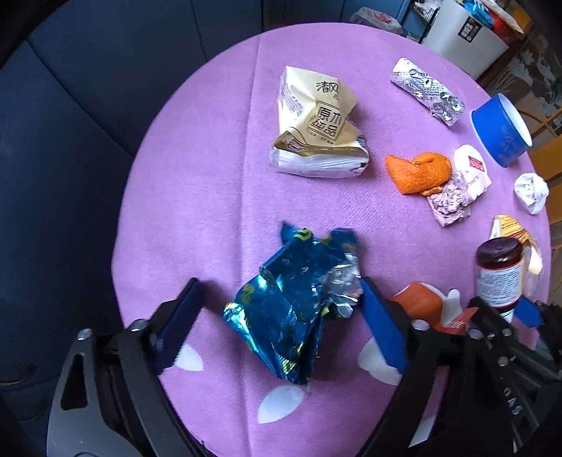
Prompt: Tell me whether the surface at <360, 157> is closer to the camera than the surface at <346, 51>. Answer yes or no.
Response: Yes

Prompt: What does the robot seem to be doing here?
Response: It looks like it's picking up litter from the table.

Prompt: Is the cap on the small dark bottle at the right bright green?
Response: No, the bottle's cap is black.

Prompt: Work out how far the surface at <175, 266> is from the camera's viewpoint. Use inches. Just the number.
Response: 4.7

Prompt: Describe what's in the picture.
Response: A black two-fingered gripper reaches over a purple-covered round table scattered with crumpled wrappers, a small dark bottle, a blue cup-like item and other bits.

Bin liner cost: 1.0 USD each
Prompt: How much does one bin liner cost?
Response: A bin liner costs 1.0 USD.

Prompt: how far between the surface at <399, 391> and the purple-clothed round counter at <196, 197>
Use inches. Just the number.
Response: 5.5

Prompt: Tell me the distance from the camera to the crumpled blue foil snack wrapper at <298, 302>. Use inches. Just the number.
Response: 3.7

